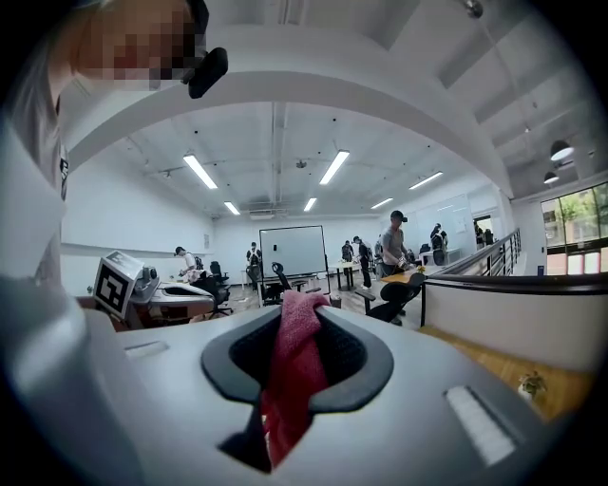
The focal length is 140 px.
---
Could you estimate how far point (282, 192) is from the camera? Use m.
roughly 5.13 m
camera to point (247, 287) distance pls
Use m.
roughly 5.52 m
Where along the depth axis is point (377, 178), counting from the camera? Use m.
roughly 4.73 m
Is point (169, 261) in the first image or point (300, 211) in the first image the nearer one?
point (169, 261) in the first image
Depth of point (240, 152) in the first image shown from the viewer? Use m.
roughly 2.75 m
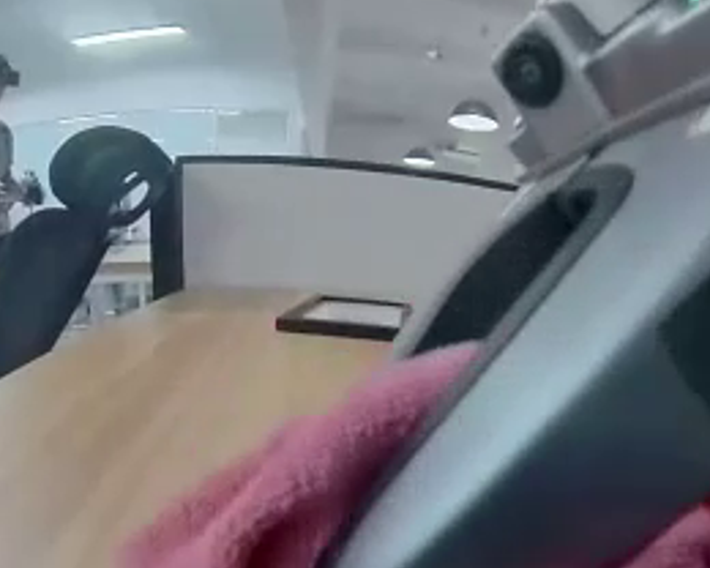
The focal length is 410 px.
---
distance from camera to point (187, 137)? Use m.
roughly 5.30 m
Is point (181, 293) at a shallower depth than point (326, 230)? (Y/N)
Y
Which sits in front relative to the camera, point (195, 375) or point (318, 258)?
point (195, 375)
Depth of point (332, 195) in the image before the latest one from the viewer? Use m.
roughly 5.87 m
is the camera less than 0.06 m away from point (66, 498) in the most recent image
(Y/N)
N
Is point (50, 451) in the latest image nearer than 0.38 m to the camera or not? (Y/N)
Y
